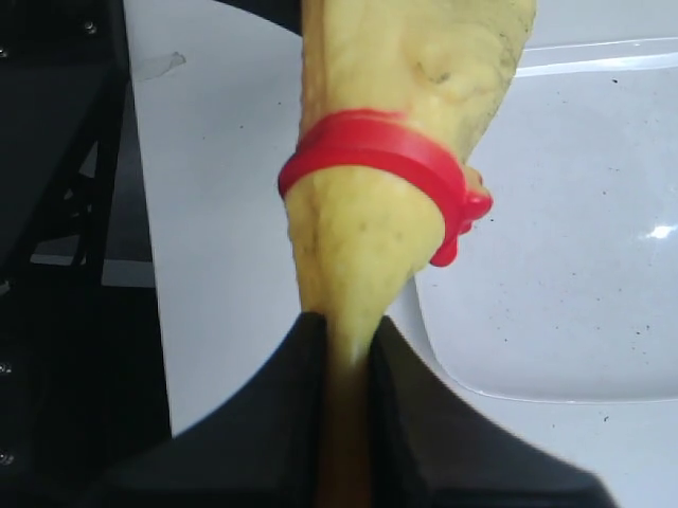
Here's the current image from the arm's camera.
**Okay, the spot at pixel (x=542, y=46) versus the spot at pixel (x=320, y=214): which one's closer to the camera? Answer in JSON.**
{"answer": "spot at pixel (x=320, y=214)"}

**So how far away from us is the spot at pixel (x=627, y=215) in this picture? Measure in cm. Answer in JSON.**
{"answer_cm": 33.0}

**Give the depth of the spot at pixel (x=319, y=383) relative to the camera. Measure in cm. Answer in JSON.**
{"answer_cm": 9.1}

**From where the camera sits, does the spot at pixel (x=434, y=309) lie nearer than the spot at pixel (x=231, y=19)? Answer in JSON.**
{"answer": true}

